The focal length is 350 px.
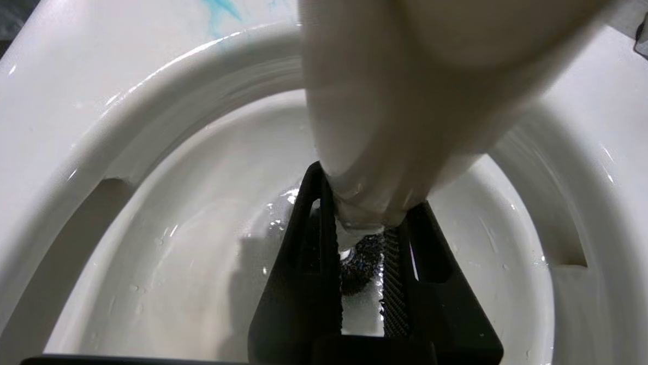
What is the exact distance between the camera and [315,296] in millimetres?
78

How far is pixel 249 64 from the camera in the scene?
0.18 meters

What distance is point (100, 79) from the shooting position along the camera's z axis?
0.503 ft

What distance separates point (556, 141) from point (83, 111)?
0.730 ft

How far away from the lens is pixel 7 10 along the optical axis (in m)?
0.32

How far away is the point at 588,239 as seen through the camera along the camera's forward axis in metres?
0.19

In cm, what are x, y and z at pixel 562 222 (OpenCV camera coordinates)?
(13.9, 2.3, 20.5)

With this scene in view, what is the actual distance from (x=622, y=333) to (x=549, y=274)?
0.05 m

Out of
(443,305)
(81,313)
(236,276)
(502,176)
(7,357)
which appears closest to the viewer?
(443,305)

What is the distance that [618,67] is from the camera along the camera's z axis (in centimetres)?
17.4

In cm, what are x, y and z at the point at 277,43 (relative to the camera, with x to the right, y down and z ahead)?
(-2.3, -6.7, 17.1)

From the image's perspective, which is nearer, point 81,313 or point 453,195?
point 81,313

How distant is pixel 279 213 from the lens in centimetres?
29.5

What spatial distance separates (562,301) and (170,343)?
0.867ft

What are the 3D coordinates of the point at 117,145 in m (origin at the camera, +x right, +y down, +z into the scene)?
(-0.096, -0.017, 0.164)

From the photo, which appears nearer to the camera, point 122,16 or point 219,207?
point 122,16

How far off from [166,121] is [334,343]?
153 millimetres

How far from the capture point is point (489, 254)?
25.1 centimetres

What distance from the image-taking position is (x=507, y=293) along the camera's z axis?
241mm

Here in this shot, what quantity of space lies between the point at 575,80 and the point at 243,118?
0.587ft

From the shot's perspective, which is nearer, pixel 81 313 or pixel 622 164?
pixel 622 164

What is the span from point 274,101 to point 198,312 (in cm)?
16.9

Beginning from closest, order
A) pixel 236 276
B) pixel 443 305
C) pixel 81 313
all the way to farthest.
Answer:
pixel 443 305, pixel 81 313, pixel 236 276
